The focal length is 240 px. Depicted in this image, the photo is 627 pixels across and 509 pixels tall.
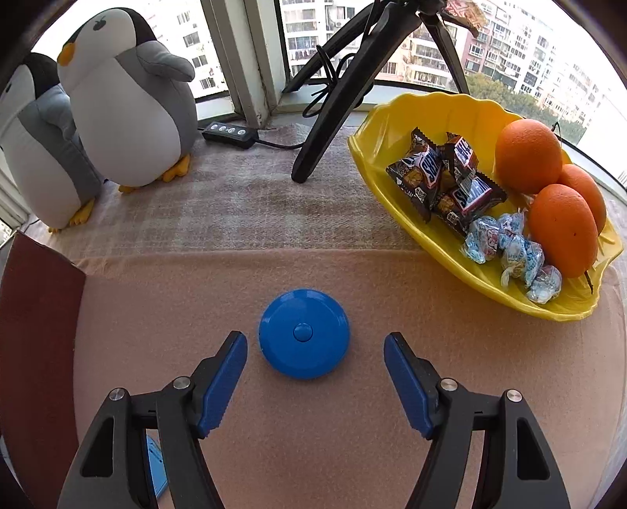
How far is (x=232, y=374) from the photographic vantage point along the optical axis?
9.1 centimetres

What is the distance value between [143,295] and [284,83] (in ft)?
0.827

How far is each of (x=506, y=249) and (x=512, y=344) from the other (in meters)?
0.067

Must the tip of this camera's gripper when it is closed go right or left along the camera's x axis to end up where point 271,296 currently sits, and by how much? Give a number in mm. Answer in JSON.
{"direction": "left", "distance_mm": 28}

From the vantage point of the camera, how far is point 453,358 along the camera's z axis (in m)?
0.126

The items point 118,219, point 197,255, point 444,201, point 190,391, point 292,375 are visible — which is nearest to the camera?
point 190,391

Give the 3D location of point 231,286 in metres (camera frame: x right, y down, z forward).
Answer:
(-0.056, 0.010, 0.154)

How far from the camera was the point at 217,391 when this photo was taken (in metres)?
0.075

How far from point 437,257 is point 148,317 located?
192mm

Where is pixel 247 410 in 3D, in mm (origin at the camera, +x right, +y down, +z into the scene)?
(-40, 82, 123)

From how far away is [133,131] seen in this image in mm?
137

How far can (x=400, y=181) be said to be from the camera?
13.3 centimetres

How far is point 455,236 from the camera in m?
0.146

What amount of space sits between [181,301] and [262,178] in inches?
4.63

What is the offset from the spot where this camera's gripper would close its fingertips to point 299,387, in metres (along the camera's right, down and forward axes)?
(-0.010, 0.029, -0.002)

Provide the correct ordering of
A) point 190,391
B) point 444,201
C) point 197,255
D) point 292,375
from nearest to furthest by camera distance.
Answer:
point 190,391 → point 292,375 → point 444,201 → point 197,255

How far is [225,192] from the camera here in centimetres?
18.8

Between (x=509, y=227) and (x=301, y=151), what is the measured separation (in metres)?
0.168

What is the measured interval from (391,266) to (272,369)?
0.322ft

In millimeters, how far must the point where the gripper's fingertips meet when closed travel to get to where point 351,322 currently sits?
24

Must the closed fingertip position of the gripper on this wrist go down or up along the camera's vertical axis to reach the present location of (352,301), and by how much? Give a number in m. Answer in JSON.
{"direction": "up", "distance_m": 0.019}

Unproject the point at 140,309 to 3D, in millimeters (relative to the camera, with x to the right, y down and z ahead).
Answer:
(-137, 29, 152)

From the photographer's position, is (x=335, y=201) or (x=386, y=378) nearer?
(x=386, y=378)

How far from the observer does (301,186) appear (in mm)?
183

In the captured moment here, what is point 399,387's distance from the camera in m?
0.088

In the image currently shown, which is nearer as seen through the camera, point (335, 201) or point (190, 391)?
point (190, 391)

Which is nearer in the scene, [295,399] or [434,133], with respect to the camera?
[295,399]
